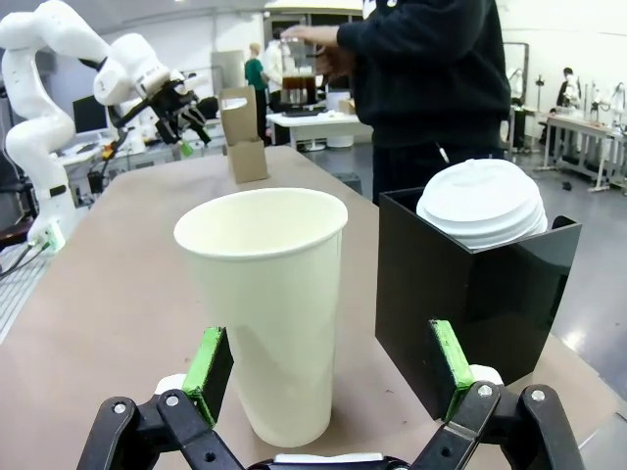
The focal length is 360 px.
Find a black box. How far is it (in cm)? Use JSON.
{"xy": [470, 293], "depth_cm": 18.3}
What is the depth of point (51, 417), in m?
0.231
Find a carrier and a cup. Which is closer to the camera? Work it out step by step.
Carrier: pixel (240, 131), depth ≈ 86.2 cm
Cup: pixel (266, 304), depth ≈ 15.5 cm
Compare the depths: 15.5 < 86.2
Answer: cup
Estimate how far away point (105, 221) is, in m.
0.674
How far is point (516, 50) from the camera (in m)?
6.134
